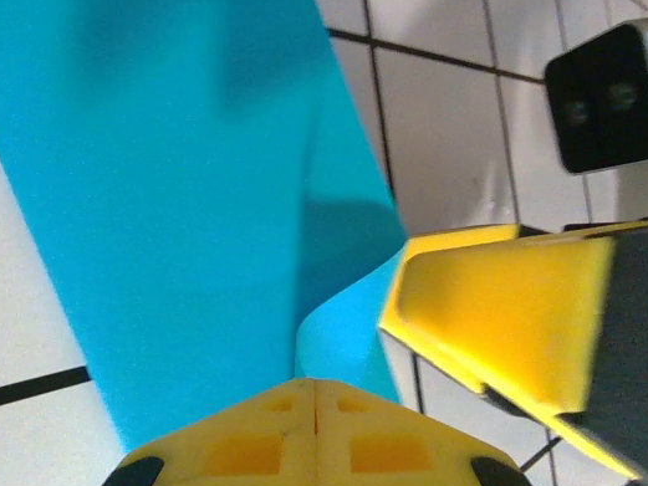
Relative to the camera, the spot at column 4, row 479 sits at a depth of 10.3 centimetres.
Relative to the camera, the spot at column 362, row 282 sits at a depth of 15.9 centimetres.
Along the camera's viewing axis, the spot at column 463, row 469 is 6.3 centimetres out.
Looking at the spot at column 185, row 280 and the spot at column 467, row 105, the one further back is the spot at column 467, row 105.
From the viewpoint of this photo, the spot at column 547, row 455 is 26.3 centimetres away.
